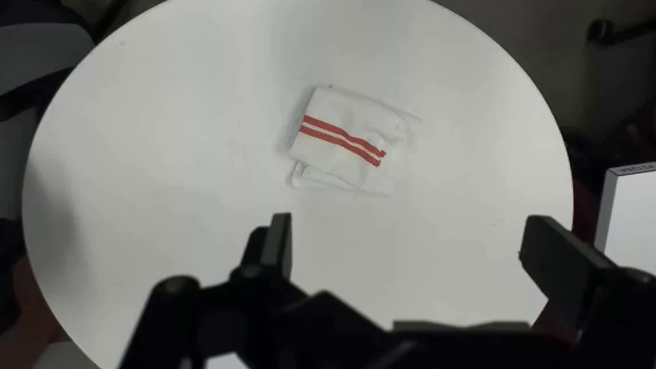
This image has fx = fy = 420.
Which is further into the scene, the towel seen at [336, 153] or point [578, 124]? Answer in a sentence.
Between the towel seen at [336, 153] and point [578, 124], the greater distance from the camera belongs to point [578, 124].
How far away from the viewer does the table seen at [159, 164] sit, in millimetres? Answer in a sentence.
The estimated depth of the table seen at [159, 164] from the camera is 640 millimetres.
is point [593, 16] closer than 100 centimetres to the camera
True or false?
False.
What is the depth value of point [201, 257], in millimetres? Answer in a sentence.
Relative to the camera, point [201, 257] sits at a depth of 713 millimetres.
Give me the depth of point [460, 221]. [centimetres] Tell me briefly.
Point [460, 221] sits 67.6 centimetres from the camera.
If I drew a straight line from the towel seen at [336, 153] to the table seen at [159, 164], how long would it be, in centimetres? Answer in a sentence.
The table seen at [159, 164] lies at a distance from the towel seen at [336, 153] of about 27.0 centimetres.
